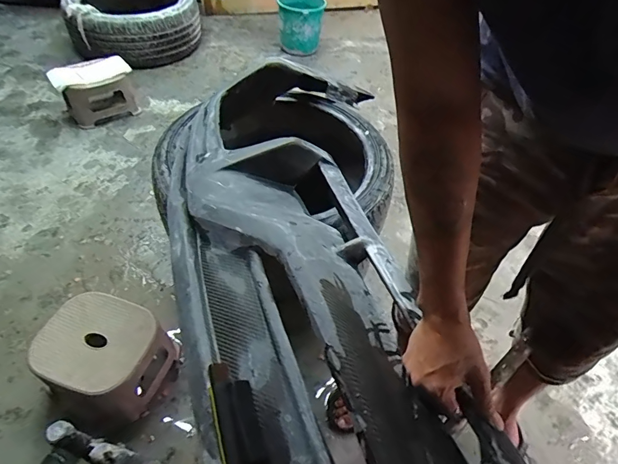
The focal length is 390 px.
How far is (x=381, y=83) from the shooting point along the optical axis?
2.208 m

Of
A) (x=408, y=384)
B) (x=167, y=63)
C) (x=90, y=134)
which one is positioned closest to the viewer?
(x=408, y=384)

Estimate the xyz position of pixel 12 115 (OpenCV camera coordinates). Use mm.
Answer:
(-1627, -639, 2145)

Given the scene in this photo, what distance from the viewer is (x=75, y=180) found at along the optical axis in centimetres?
160.7

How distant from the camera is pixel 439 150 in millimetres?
365

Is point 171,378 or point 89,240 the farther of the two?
point 89,240

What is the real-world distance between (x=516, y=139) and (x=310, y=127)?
74.9 cm

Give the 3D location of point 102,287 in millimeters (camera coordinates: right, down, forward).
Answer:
(-659, 178, 1251)

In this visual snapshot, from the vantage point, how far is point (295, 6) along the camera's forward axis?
2.088 metres

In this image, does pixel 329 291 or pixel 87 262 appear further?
pixel 87 262

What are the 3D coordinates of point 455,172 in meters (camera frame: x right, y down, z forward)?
(0.141, -0.057, 0.377)

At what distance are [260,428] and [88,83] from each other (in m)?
1.904

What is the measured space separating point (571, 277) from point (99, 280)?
126.6cm

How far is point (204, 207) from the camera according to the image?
2.028 ft

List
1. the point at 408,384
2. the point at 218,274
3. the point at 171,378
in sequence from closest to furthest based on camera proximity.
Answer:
the point at 408,384
the point at 218,274
the point at 171,378

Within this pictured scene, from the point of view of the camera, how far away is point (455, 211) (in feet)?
1.303

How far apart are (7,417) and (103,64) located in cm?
161.7

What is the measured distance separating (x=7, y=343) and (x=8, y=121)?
148.9 centimetres

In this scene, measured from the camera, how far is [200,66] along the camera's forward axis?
2129mm

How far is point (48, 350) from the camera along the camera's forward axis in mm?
920

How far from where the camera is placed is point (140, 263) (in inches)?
51.62

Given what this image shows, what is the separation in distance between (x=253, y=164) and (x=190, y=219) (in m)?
0.156

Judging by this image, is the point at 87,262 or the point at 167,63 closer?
the point at 87,262
